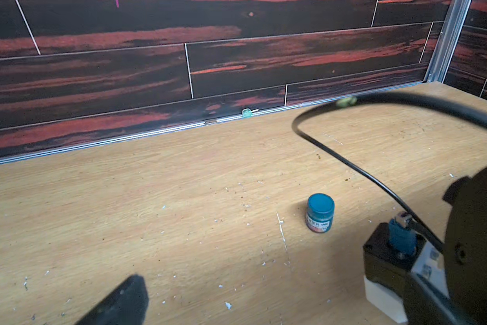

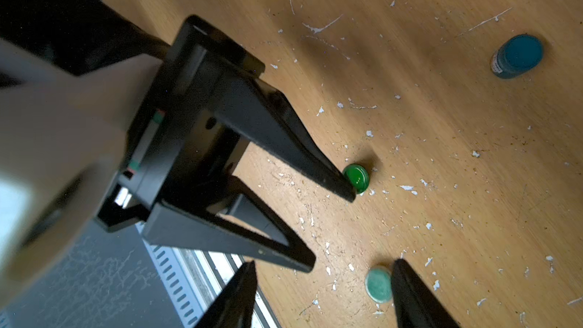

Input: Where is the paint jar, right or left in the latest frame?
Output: right
